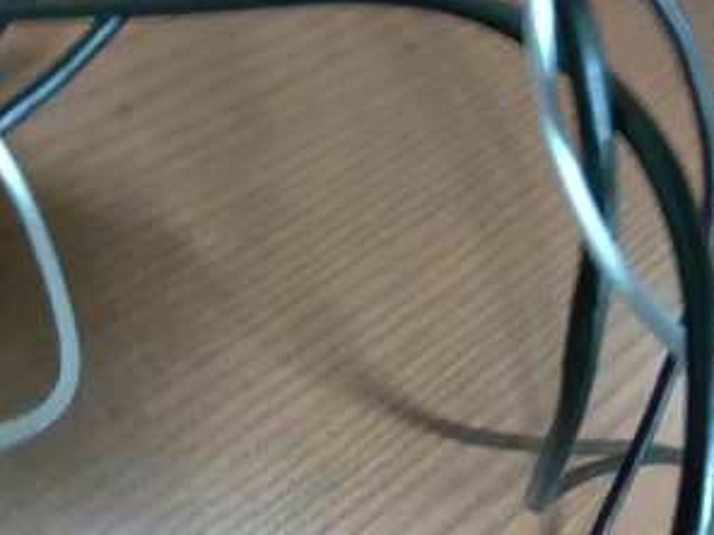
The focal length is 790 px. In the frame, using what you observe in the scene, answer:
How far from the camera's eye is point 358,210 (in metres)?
0.22

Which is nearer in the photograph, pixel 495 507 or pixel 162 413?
pixel 162 413

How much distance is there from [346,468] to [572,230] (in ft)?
0.37

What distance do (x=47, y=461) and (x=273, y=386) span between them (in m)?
0.05

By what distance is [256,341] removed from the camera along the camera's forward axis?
0.19m

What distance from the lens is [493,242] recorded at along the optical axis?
236 millimetres

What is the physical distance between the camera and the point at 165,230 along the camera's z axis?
18.8 cm

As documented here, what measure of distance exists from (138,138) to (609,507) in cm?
17.1

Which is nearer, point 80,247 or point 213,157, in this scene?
point 80,247

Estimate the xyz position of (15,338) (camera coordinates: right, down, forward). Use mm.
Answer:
(-72, 15, 167)

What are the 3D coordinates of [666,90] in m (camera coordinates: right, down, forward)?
(0.117, -0.067, 0.295)

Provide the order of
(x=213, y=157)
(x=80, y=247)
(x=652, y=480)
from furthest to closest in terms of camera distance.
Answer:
(x=652, y=480), (x=213, y=157), (x=80, y=247)

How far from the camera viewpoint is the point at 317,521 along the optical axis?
0.624 ft

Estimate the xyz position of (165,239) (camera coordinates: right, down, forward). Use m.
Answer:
(-0.045, -0.006, 0.187)

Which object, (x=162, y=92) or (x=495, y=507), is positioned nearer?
(x=162, y=92)

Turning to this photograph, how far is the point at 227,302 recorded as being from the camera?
192mm

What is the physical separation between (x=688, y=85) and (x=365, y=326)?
0.554 ft

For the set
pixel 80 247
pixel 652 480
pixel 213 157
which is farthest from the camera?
pixel 652 480

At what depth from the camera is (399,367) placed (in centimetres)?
21.1

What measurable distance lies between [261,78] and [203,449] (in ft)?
0.32

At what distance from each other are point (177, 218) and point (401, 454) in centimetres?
8.4

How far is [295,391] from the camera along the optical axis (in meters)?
0.20

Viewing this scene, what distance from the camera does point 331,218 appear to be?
211 millimetres
